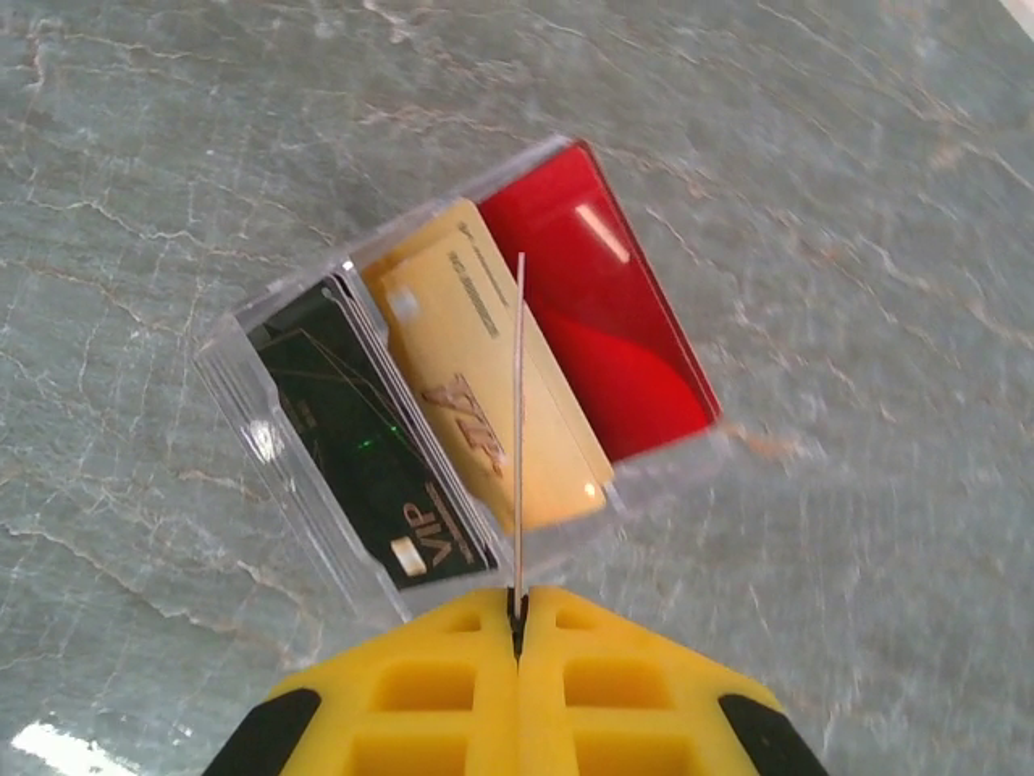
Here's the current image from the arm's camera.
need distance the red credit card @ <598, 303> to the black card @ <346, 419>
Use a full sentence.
As the crow flies, the red credit card @ <598, 303> to the black card @ <346, 419> is 7.7 cm.
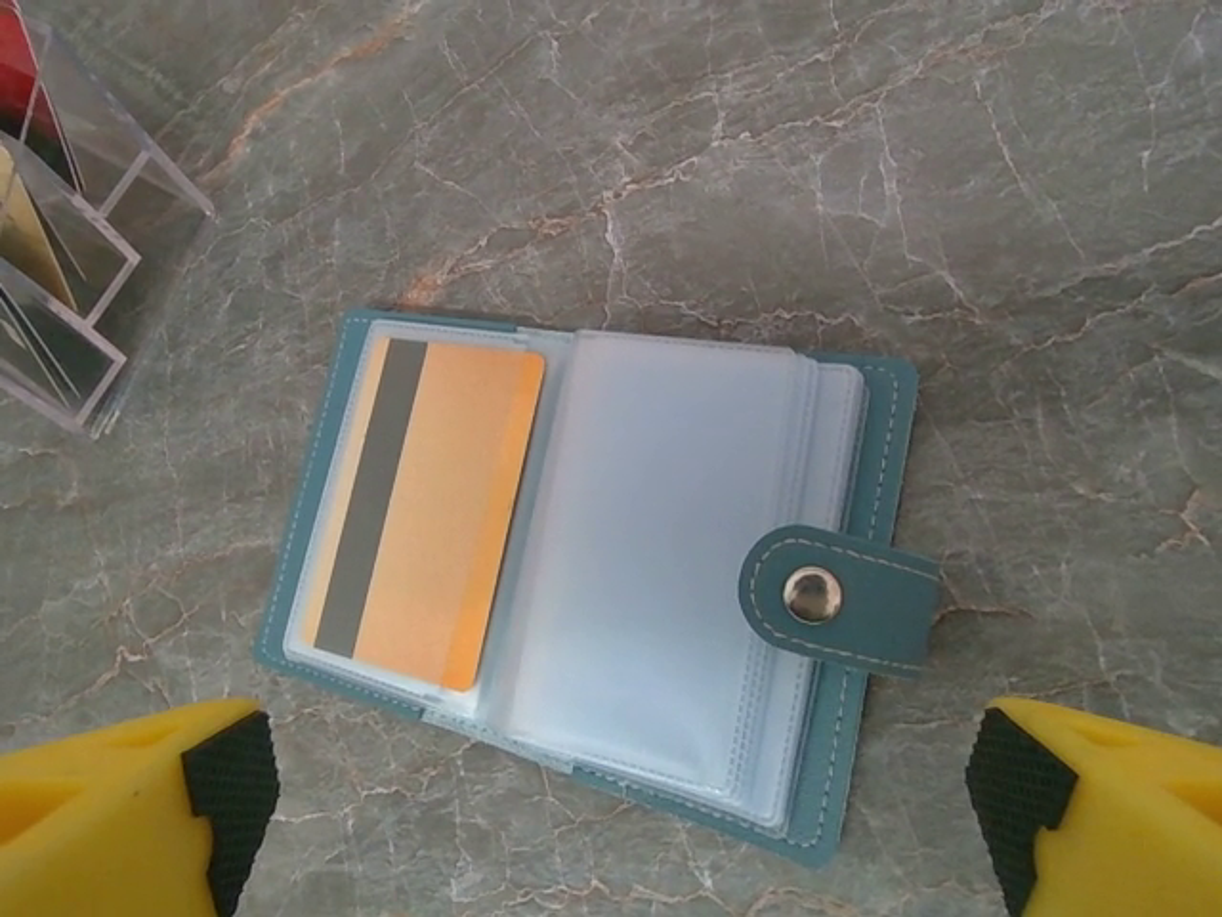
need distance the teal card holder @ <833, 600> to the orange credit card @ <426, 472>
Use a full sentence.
As the crow flies, the teal card holder @ <833, 600> to the orange credit card @ <426, 472> is 11.1 cm.
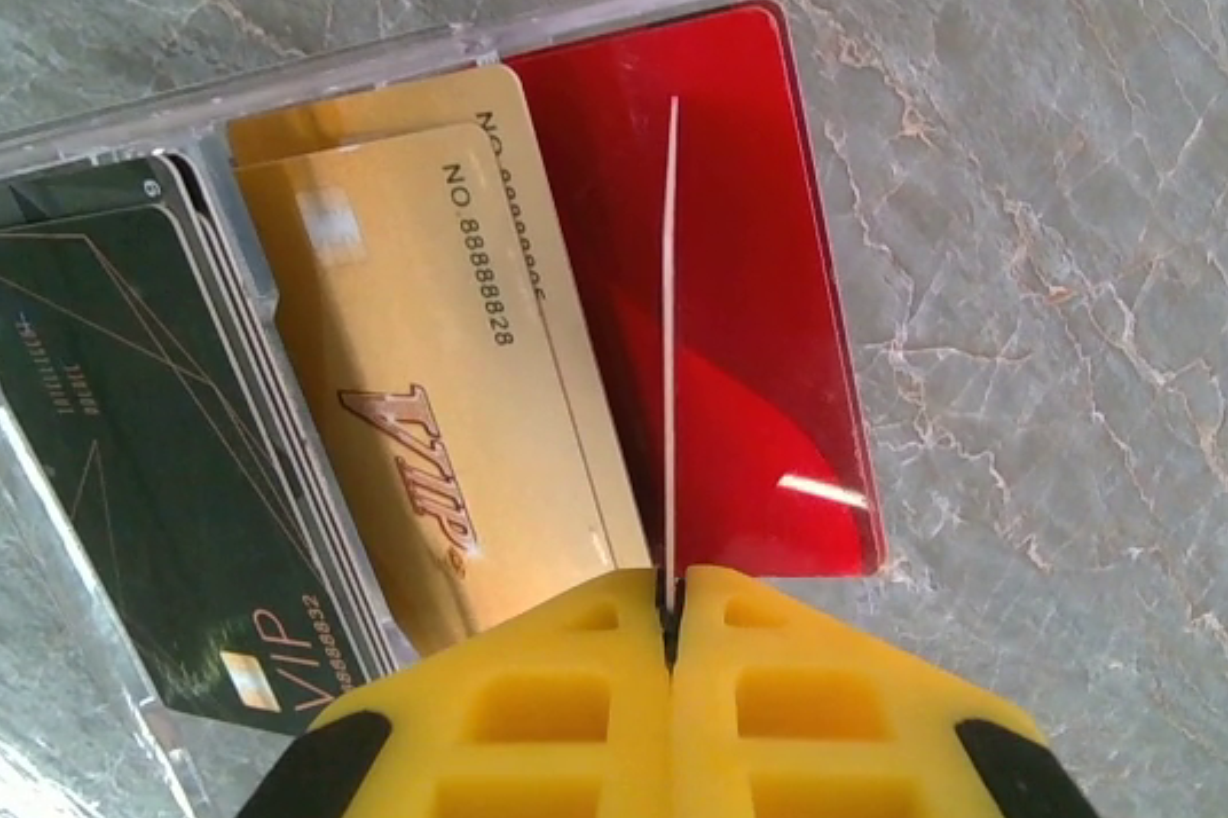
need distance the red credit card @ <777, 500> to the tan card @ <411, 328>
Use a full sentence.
As the crow flies, the red credit card @ <777, 500> to the tan card @ <411, 328> is 5.7 cm.
